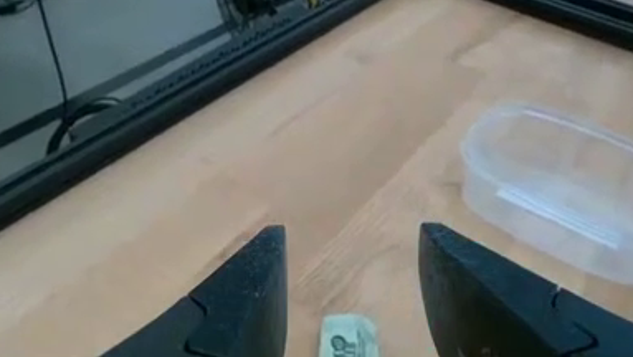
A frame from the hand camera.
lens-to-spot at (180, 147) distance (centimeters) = 40.0
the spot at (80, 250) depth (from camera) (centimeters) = 32.5
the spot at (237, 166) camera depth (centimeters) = 39.2
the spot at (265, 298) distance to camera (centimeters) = 7.6
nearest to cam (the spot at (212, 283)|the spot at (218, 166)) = spot at (212, 283)
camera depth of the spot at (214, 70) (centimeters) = 44.7
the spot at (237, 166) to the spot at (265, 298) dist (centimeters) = 32.1
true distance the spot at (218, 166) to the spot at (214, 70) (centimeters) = 10.1
